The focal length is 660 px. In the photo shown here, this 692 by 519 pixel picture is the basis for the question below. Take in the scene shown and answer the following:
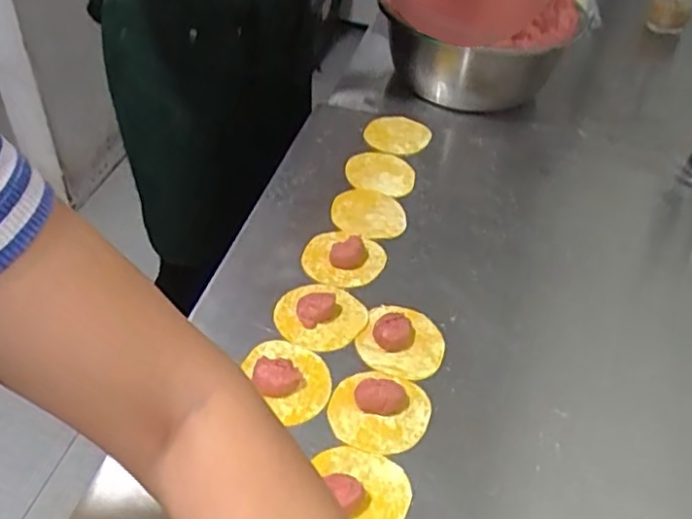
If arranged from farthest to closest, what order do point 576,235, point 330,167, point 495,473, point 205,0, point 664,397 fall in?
1. point 205,0
2. point 330,167
3. point 576,235
4. point 664,397
5. point 495,473

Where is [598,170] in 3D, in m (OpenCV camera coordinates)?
(0.333, -0.117, 0.866)

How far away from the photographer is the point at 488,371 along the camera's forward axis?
1.976ft

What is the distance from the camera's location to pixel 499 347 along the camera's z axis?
62.7 centimetres

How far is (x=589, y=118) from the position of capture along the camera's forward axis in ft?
3.677

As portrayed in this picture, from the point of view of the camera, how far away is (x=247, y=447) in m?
0.277

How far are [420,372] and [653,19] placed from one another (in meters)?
0.883

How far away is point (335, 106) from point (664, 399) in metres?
0.578

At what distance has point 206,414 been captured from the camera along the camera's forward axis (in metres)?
0.278

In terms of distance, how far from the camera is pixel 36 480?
0.556m

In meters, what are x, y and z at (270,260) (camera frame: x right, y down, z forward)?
(-0.078, 0.002, 0.680)

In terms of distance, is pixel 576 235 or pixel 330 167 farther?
pixel 330 167

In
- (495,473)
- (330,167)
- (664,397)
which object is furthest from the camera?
(330,167)

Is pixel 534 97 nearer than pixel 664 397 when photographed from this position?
No

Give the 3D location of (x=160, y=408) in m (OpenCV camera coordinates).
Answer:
(-0.077, 0.062, 0.274)

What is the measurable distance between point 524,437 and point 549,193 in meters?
0.370

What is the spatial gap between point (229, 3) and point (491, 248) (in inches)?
20.24

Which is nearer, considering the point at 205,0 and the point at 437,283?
the point at 437,283

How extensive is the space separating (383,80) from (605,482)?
0.692 m

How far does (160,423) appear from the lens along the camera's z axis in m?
0.278

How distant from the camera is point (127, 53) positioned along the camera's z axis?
0.982 m

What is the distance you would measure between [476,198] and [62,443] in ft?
1.699

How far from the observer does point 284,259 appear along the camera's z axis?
693 mm
